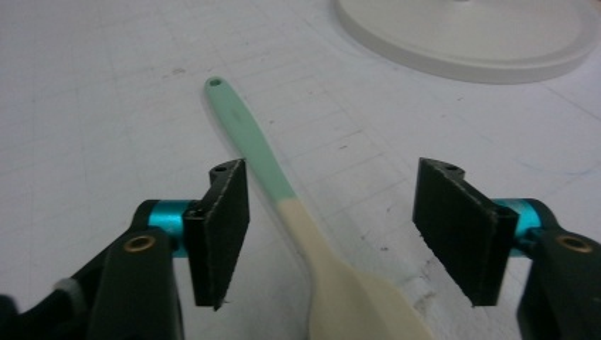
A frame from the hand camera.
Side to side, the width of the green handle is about 1.6 cm.
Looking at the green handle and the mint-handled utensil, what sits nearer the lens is the mint-handled utensil.
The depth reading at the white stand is 21.4 cm.
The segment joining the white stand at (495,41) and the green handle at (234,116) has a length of 18.8 cm.
